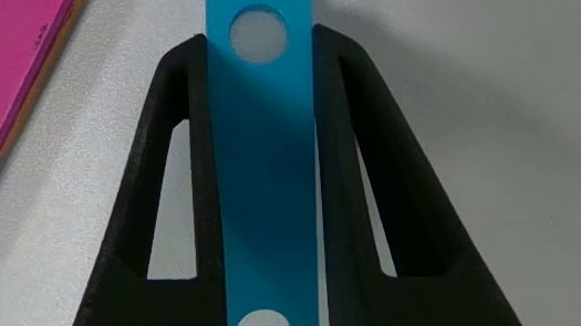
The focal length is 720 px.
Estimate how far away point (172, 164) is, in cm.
14.0
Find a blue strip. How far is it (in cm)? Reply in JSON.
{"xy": [260, 14], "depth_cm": 12.8}
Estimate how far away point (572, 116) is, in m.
0.129
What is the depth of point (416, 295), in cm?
8.2
